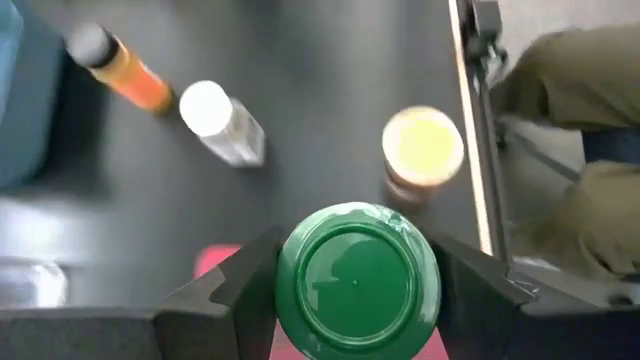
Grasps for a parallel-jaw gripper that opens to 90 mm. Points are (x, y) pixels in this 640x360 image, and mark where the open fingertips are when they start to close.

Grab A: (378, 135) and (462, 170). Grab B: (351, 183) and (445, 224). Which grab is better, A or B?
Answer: A

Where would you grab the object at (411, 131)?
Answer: [[371, 140], [464, 177]]

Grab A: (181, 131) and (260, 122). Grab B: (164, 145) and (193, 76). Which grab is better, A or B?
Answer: A

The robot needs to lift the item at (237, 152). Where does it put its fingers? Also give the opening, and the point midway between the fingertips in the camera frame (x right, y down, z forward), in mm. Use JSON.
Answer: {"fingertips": [[193, 147], [244, 96]], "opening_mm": 72, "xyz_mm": [-104, -61, 323]}

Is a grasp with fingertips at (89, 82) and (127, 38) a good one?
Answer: Yes

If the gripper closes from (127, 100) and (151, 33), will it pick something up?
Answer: No

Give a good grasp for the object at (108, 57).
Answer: [[89, 83], [130, 38]]

